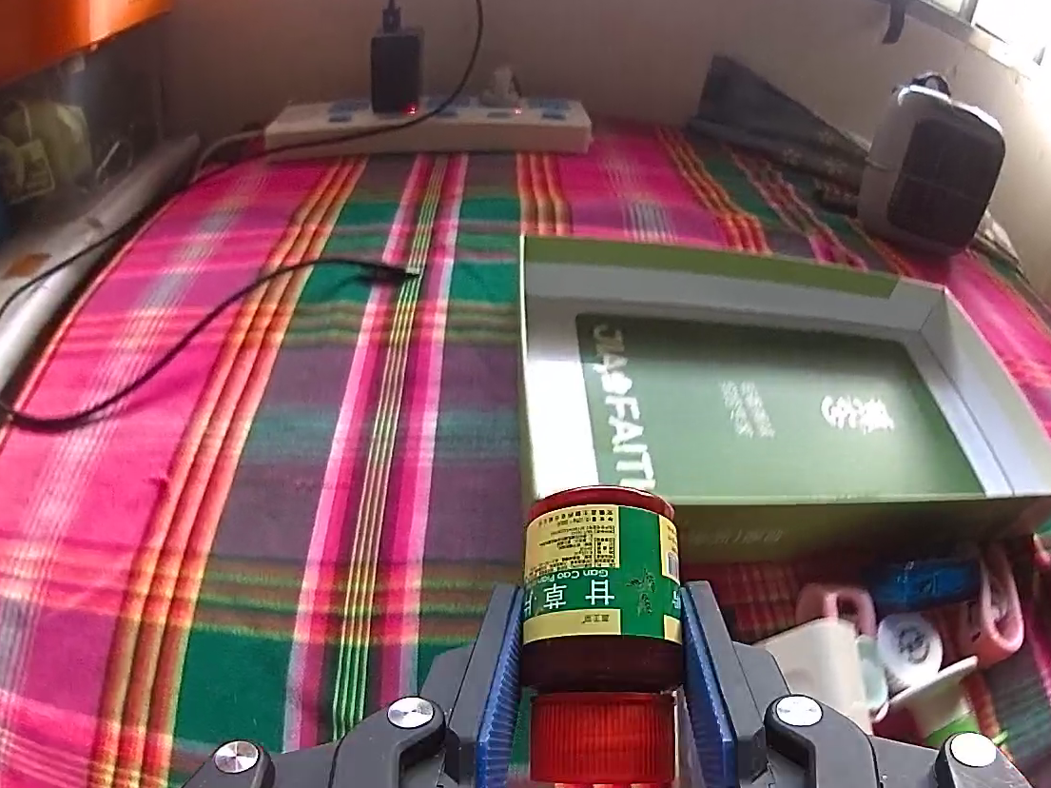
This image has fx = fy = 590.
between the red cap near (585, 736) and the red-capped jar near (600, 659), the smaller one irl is the red cap.
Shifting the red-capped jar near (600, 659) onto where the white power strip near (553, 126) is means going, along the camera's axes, 0.03 m left, 0.28 m up and 0.30 m forward.
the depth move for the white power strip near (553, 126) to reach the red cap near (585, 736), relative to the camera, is closer
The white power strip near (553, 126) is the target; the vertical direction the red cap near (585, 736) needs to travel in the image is up.
